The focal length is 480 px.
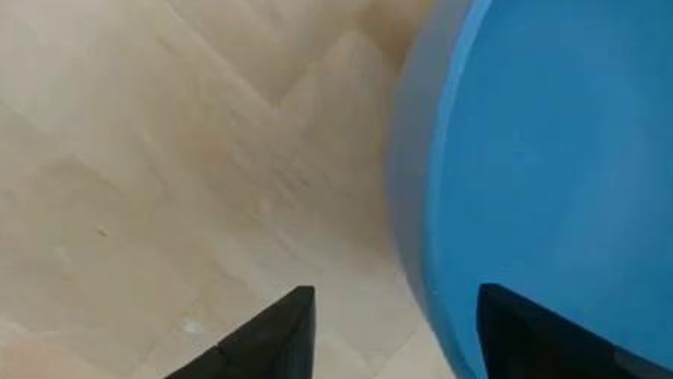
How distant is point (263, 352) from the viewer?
0.233ft

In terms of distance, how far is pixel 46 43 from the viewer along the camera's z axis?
117mm

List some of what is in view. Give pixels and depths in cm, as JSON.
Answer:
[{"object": "blue bowl", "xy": [614, 174], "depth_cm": 16.1}]

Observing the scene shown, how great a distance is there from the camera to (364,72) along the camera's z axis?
0.14 m

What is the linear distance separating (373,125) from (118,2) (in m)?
0.07

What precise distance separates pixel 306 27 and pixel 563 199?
101mm

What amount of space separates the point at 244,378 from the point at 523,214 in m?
0.12

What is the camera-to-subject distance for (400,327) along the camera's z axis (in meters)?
0.17

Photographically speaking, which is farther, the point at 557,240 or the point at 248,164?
the point at 557,240

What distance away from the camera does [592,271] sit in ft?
0.52

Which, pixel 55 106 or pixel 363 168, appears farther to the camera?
pixel 363 168

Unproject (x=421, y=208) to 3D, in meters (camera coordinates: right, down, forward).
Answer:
(0.016, 0.004, 0.089)

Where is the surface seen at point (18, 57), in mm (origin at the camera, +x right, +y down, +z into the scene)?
(-74, -31, 115)

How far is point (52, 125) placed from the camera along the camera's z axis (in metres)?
0.12

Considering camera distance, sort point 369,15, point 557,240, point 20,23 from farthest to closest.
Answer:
point 557,240 > point 369,15 > point 20,23

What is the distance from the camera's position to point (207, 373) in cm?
6.4

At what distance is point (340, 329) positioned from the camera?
0.16 m
